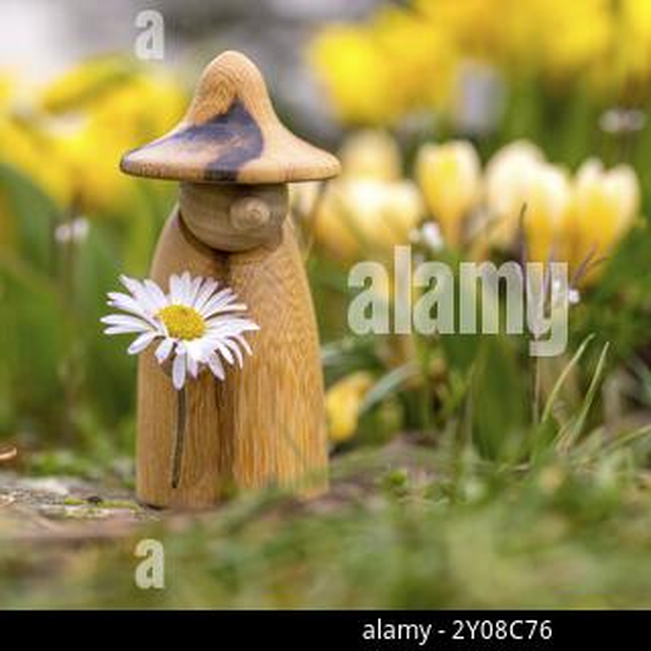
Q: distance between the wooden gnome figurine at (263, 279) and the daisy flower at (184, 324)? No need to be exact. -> Roughly 0.02 m in a straight line.
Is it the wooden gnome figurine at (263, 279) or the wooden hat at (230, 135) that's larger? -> I'd go with the wooden gnome figurine.
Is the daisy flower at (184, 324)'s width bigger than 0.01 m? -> yep
